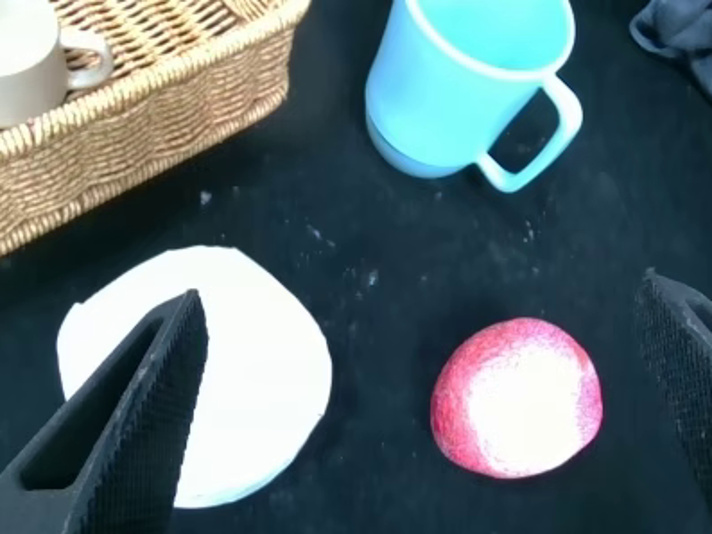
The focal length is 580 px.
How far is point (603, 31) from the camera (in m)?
0.39
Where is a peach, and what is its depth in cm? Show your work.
Position in the image: (517, 398)
Opposite edges: (431, 420), (598, 378)
Apparent span = sqrt((598 - 431)^2 + (420 - 378)^2) = 172 px
Physical span: about 7.2 cm
Depth = focal length * physical span / apparent span = 580 * 7.2 / 172 = 24.3 cm
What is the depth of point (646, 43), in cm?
39.6
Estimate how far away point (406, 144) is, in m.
0.29
